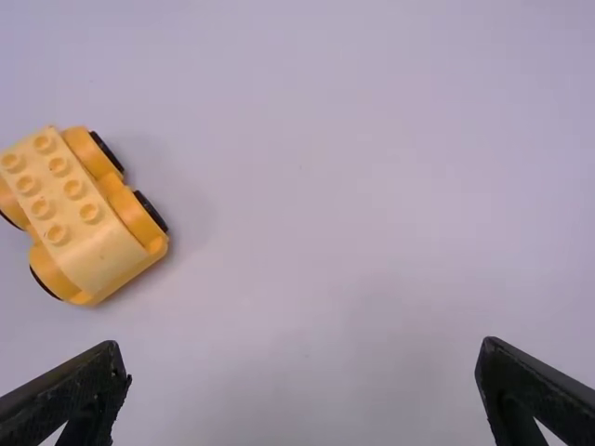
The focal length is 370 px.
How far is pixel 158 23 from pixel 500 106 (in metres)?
0.245

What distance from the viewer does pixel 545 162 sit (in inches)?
8.83

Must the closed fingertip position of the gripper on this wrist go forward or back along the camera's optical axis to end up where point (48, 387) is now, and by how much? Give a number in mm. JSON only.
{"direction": "back", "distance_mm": 26}

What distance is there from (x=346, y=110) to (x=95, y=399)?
207 millimetres

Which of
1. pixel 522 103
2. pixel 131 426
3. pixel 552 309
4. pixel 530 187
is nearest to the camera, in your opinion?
pixel 131 426

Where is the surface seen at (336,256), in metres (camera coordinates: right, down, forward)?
(0.020, 0.016, 0.200)

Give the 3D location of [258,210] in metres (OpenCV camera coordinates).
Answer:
(-0.023, -0.010, 0.209)

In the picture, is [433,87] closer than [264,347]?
No

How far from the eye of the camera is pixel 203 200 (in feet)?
0.693

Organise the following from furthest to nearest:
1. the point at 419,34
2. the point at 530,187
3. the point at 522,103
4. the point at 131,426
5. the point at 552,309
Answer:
the point at 419,34 → the point at 522,103 → the point at 530,187 → the point at 552,309 → the point at 131,426

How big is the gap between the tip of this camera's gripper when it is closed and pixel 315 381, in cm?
9.2

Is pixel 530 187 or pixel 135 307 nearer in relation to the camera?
pixel 135 307

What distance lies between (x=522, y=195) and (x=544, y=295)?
59mm

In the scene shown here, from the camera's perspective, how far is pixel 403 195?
0.214 m

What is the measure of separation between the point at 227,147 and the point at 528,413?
0.640 feet

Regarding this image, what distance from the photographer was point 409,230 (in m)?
0.206

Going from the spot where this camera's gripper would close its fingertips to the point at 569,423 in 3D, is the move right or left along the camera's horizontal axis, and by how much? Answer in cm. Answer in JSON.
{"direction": "right", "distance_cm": 4.7}

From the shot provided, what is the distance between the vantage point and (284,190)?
0.703ft

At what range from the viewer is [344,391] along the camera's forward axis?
0.176 meters

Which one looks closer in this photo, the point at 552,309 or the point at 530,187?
the point at 552,309

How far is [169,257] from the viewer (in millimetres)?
199

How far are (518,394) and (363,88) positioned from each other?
0.687ft

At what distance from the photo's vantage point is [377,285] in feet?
0.639

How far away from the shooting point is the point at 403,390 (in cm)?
17.6

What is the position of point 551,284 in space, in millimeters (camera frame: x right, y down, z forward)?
(138, 31, 196)

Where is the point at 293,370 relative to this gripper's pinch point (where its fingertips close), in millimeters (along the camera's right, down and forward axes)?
(-3, 36, 84)

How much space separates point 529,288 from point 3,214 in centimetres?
27.2
